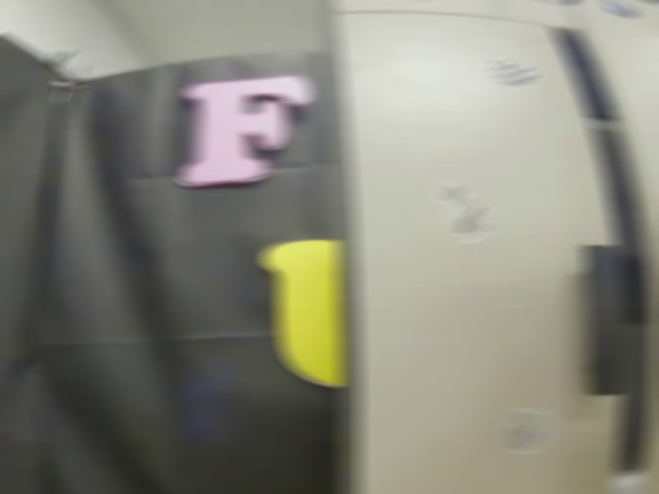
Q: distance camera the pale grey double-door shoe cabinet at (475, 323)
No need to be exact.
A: 43 cm
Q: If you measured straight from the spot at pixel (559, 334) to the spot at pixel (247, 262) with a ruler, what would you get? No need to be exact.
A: 68 cm
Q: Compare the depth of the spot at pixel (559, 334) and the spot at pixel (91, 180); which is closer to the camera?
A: the spot at pixel (559, 334)
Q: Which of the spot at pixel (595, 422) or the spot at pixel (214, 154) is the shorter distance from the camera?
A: the spot at pixel (595, 422)
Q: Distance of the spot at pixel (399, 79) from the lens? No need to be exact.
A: 50 cm
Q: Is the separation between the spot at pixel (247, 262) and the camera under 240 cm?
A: yes
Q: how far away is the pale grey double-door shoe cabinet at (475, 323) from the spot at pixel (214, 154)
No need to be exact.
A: 83 cm
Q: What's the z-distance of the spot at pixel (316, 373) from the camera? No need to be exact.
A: 90 cm
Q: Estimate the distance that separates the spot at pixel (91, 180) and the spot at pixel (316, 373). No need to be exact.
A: 70 cm
